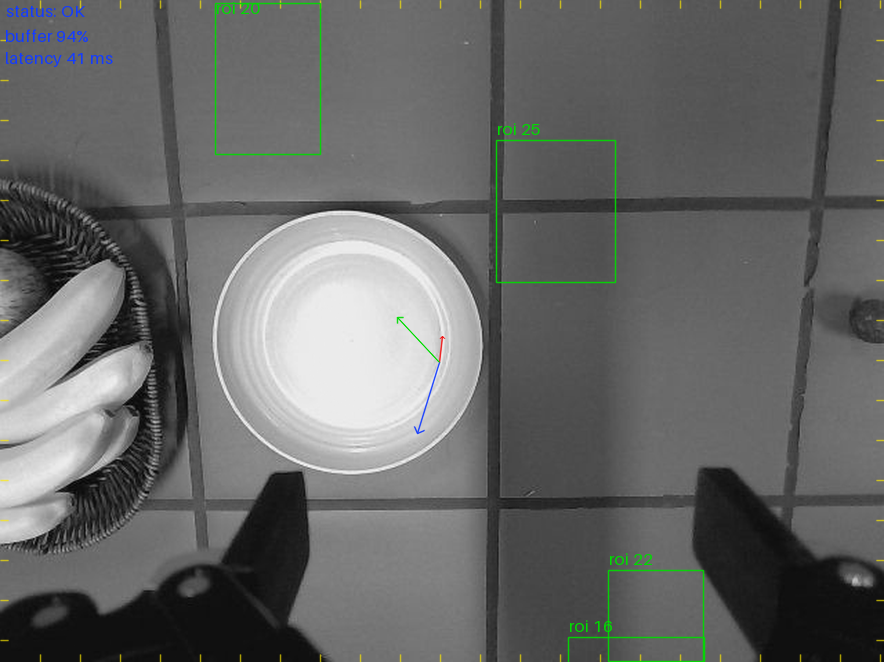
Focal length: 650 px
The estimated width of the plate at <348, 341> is 19.9 centimetres.
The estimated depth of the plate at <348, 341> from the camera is 49.5 centimetres.
